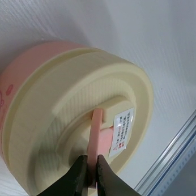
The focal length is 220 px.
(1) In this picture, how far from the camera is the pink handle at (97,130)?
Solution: Looks like 0.135 m.
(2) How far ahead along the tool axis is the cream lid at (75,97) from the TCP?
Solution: Approx. 0.012 m.
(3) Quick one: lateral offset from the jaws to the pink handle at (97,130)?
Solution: 0.004 m to the right, more or less.
